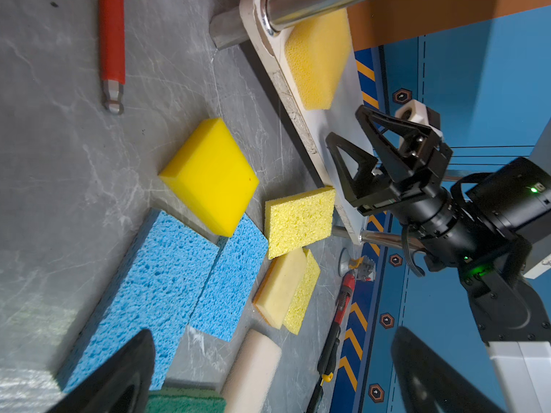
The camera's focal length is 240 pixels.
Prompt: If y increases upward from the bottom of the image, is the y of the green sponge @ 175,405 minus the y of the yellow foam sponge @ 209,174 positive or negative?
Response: negative

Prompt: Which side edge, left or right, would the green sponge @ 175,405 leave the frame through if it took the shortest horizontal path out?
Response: left

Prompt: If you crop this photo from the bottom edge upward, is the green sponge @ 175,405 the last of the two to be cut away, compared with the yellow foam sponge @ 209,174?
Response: no

